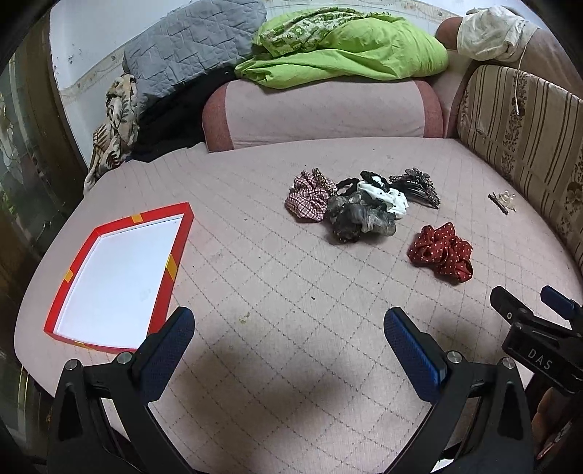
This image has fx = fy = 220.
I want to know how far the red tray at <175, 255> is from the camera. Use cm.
29cm
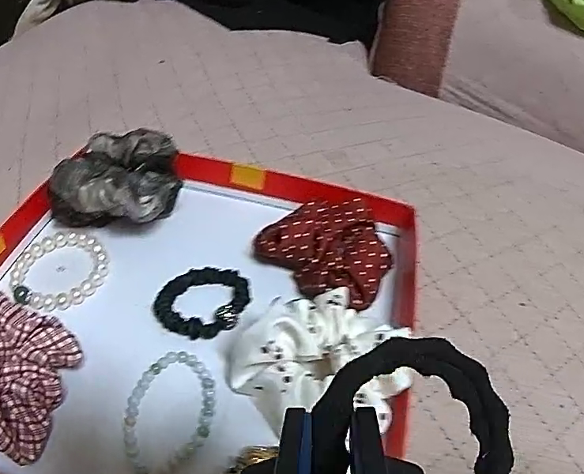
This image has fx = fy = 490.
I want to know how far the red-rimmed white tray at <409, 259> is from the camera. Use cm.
32cm
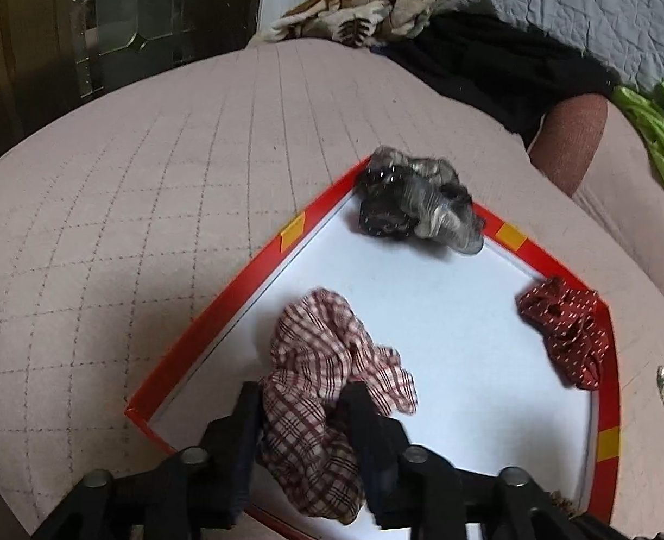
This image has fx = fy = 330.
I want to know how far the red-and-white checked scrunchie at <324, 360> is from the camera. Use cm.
12cm
